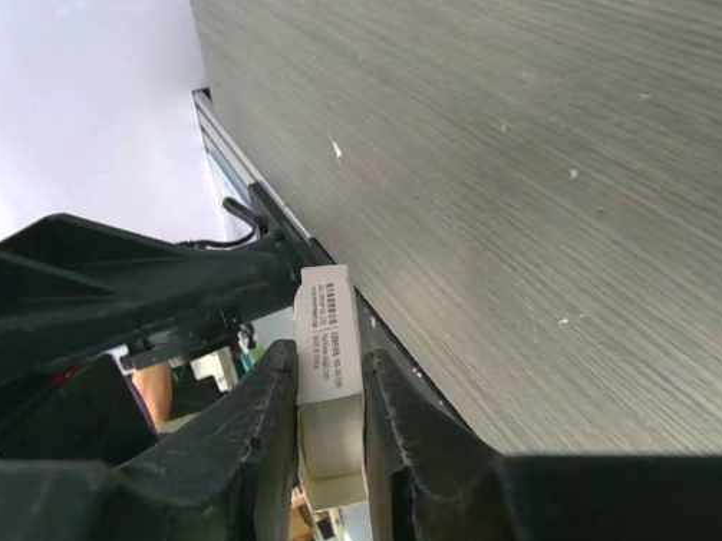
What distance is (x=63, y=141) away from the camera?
2.234ft

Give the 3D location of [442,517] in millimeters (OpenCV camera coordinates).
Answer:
(6, 18, 46)

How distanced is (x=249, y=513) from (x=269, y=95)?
1.393 ft

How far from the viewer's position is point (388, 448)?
0.08 metres

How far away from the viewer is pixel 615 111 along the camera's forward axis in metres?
0.17

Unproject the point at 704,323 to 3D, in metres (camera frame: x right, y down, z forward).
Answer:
(0.090, 0.014, 0.164)

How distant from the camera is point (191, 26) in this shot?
0.68 m

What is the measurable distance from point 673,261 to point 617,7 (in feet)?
0.22

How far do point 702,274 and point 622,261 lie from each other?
0.03m

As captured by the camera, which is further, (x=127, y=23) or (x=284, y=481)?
(x=127, y=23)

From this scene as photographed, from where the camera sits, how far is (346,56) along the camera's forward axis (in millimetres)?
311

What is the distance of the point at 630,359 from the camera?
19.5 cm

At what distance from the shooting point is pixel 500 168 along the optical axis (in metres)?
0.22

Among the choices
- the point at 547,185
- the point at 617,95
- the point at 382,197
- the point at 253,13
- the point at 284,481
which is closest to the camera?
the point at 284,481

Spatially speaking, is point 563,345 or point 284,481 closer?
point 284,481

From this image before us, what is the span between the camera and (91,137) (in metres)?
0.69

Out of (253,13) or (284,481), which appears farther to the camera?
(253,13)

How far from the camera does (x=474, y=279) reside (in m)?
0.27

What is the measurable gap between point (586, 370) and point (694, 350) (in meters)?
0.05

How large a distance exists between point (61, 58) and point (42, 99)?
0.161 ft

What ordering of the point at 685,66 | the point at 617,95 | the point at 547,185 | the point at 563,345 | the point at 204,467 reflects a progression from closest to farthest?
the point at 204,467, the point at 685,66, the point at 617,95, the point at 547,185, the point at 563,345

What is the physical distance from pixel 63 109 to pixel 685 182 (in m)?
0.66

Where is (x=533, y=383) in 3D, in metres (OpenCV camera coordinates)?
(0.070, 0.047, 0.255)
